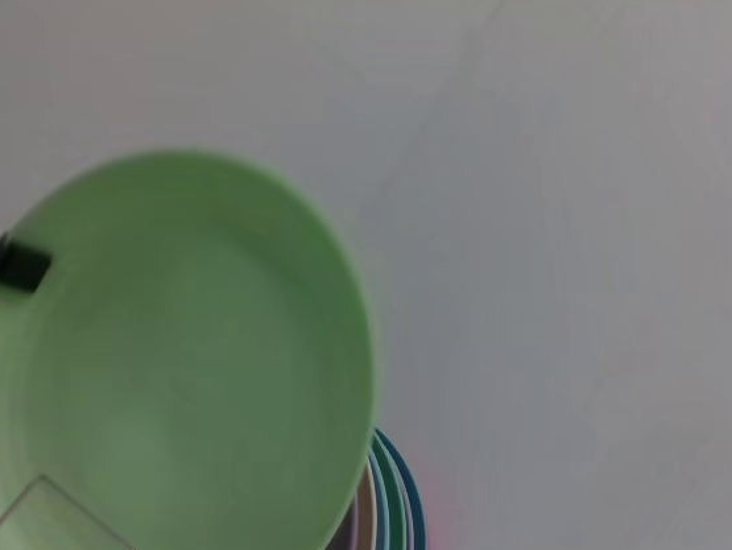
The image puts the spot at <553, 350> at a depth of 56.7 cm.
The spot at <71, 104> is more remote from the camera than the spot at <471, 351> by 12.6 cm.
Measured from the camera, the spot at <372, 257> is 61.8 cm away.
The z-distance from the camera to the spot at <15, 431> is 39.8 cm.
The distance between the lens and the spot at <348, 28> is 69.8 cm.
The spot at <210, 236> and the spot at <348, 28> sit about 35.5 cm from each other.
Relative to the camera, the spot at <210, 236> sits at a depth of 40.8 cm.
